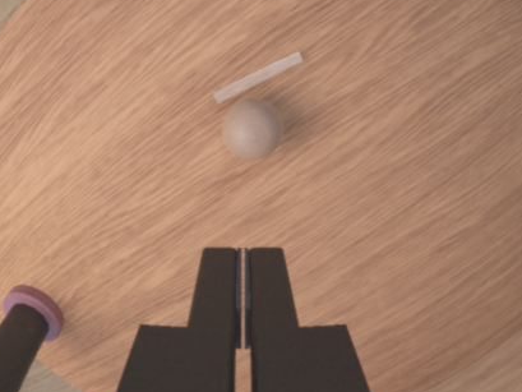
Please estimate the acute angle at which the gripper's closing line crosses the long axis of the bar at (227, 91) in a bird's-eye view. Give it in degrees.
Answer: 27°
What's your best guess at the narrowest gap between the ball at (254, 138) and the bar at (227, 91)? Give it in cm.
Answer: 1.0 centimeters
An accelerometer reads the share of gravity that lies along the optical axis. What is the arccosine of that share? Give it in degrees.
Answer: 25°
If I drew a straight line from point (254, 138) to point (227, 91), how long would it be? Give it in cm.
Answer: 6.0 centimeters
